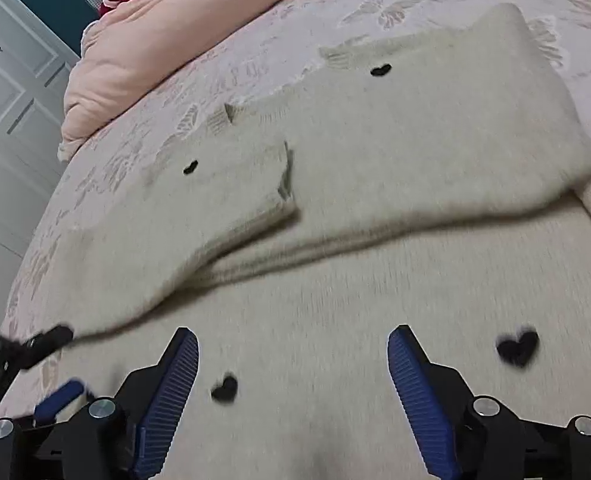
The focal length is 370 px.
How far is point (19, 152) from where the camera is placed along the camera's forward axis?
4.152 feet

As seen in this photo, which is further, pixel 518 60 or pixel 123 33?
pixel 123 33

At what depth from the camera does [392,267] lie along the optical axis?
7.81 inches

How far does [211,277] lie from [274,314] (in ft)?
0.224

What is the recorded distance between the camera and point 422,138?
24.2cm

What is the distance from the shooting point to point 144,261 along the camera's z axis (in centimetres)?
34.9

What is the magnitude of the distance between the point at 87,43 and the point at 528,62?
4.440 feet

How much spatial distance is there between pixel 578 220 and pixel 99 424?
0.216 m

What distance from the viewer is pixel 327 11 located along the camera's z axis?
1.584 ft

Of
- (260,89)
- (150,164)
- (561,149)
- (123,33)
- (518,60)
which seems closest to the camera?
(561,149)

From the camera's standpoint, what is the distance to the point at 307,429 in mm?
168

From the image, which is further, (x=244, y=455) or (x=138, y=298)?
(x=138, y=298)

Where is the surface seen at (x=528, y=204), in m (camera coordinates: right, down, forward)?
(0.120, -0.019, 0.164)

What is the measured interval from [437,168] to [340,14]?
35.6cm

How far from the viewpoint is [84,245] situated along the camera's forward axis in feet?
1.558

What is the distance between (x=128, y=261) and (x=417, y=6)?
0.445 meters

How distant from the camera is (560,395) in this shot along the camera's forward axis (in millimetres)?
119

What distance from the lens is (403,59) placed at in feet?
0.990

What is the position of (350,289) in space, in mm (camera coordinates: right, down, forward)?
(30, 28, 203)

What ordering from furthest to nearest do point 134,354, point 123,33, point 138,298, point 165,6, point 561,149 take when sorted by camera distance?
point 123,33 > point 165,6 > point 138,298 > point 134,354 > point 561,149

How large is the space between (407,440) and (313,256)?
124 millimetres

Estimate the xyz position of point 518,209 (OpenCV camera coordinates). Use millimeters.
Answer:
(116, -16, 168)

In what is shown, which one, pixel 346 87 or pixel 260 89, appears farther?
pixel 260 89
